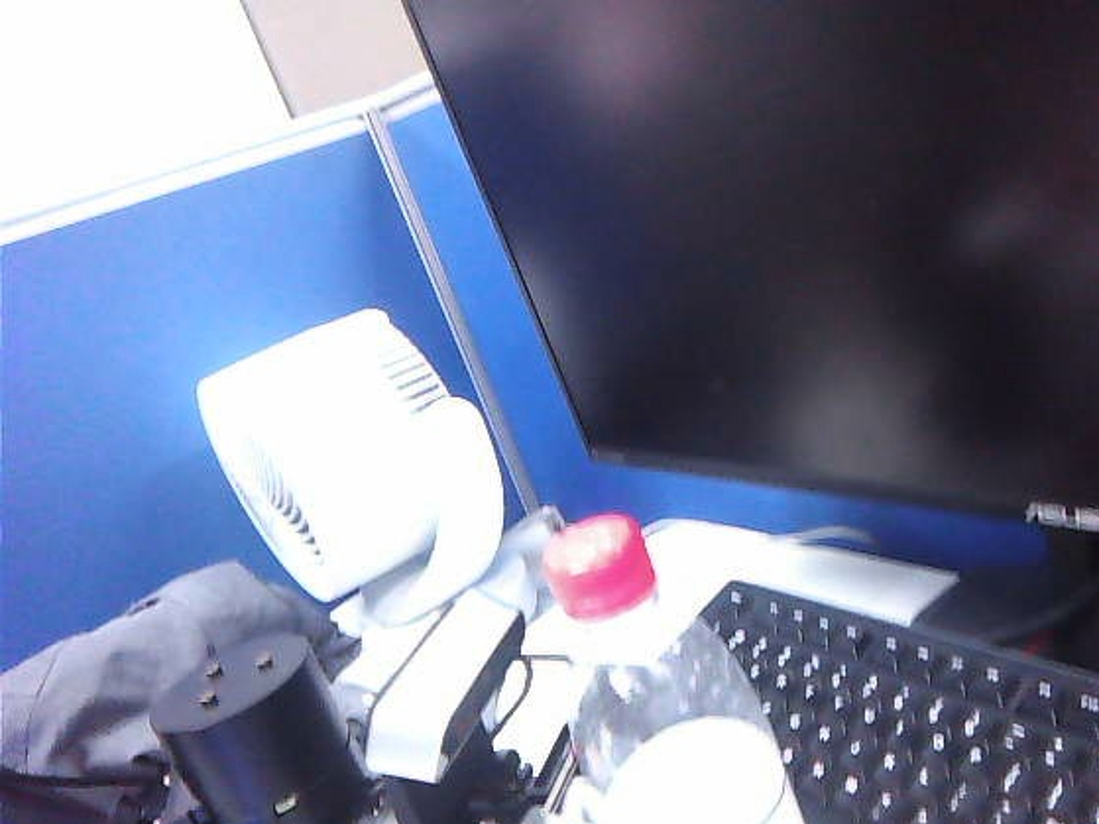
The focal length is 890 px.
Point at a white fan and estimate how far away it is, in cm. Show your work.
Pixel: (364, 463)
Endpoints: (298, 335), (434, 606)
Span in the image = sqrt((434 - 298)^2 + (606 - 335)^2) = 303 px
True span ≈ 24.4 cm
Depth = focal length * true span / span in the image = 890 * 24.4 / 303 = 71.7 cm
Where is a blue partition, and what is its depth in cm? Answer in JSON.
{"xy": [179, 354], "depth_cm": 76.3}
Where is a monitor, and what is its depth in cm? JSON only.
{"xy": [1062, 512], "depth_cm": 35.9}
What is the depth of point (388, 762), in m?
0.282
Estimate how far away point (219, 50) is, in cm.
148.4
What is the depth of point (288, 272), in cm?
82.1
